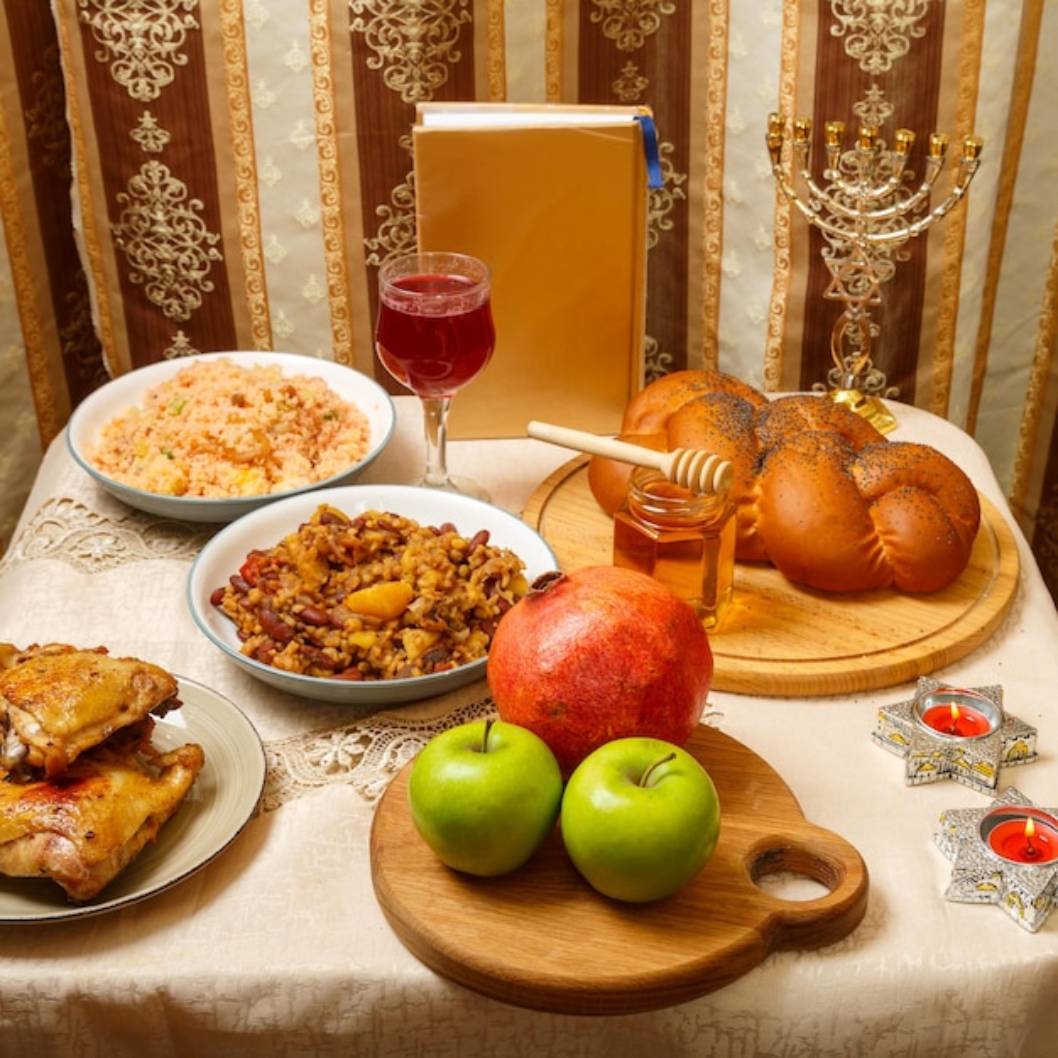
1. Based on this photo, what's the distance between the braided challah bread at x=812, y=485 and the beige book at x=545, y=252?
0.28 meters
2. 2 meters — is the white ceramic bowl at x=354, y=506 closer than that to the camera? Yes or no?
yes
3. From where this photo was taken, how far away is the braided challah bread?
1.31 meters
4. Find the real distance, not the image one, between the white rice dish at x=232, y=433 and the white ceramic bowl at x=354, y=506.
0.11 meters
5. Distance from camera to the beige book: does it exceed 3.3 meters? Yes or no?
no
